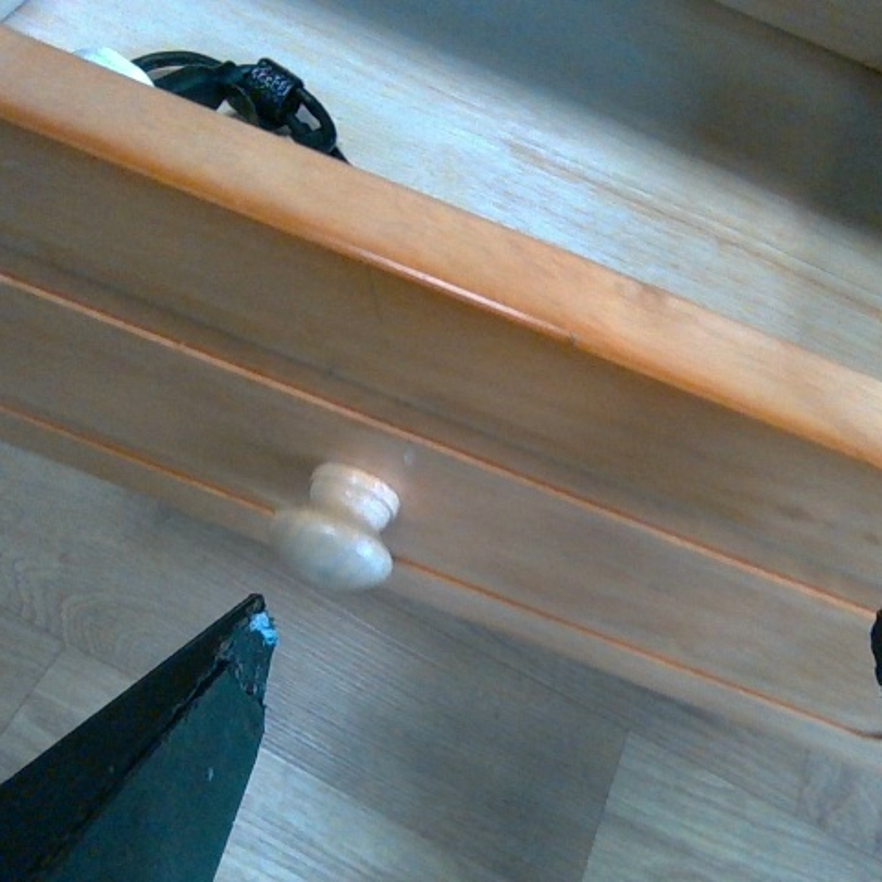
Input: what's the in-plane offset to the charger at pixel (232, 85) from the tool tip's line
Output: 3.4 inches left and 2.2 inches up should do it.
